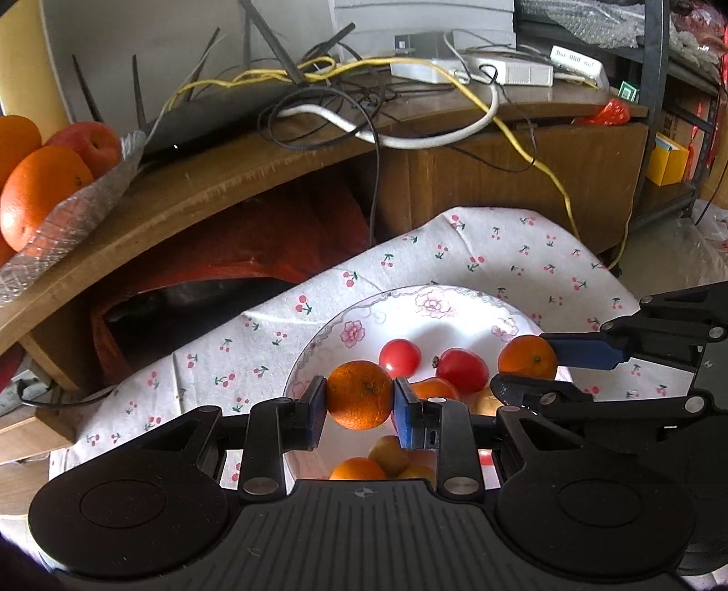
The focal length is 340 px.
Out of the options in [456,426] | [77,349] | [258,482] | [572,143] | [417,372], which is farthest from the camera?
[572,143]

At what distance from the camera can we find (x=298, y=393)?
0.210 metres

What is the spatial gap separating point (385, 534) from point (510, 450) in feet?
0.149

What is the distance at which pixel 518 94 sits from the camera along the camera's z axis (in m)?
0.307

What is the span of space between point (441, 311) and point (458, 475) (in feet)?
0.625

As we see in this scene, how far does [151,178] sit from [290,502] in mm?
304

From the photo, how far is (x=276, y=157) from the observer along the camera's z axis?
0.723ft

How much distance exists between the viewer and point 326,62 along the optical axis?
0.338 metres

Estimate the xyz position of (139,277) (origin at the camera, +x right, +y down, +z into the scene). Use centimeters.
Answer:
(-22.9, -3.0, 29.4)

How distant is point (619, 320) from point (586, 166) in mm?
329

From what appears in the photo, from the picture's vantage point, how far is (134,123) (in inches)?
14.50

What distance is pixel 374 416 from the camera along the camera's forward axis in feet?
0.467

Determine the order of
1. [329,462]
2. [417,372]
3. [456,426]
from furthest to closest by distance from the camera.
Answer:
[417,372] > [329,462] > [456,426]

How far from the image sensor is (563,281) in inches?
10.59

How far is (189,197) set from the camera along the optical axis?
0.202 metres

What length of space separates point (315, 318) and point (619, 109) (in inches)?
17.49

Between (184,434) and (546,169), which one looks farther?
(546,169)

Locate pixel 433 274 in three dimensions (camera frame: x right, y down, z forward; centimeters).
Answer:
(6.2, -2.8, 28.9)

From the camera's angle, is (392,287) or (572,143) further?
(572,143)

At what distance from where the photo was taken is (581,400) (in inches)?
4.26

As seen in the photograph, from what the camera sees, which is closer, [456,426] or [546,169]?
[456,426]

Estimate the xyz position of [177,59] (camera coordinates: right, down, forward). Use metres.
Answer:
(-0.295, -0.395, 0.373)

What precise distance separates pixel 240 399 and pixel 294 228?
187 millimetres
